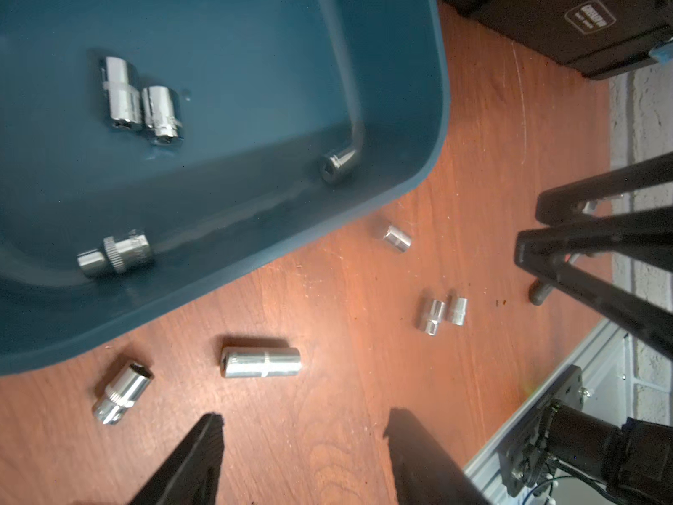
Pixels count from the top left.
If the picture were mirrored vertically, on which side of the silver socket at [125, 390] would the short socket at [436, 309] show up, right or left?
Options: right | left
right

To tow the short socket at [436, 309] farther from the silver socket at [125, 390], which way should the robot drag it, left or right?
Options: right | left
right

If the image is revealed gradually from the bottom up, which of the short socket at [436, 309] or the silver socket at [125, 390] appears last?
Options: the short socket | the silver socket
the short socket

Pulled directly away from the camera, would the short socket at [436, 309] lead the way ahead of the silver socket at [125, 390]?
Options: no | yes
yes

